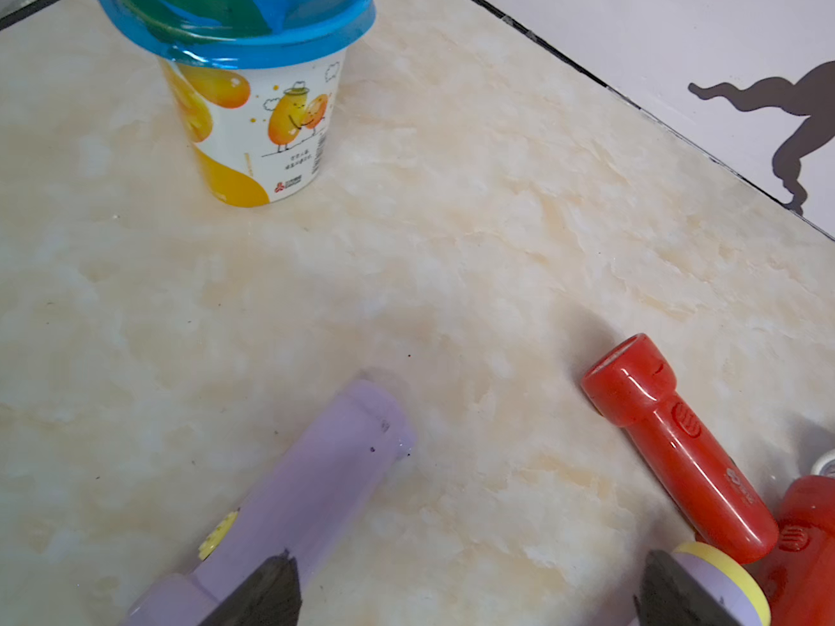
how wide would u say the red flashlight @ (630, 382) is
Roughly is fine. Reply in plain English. I'd put it at 35 mm.
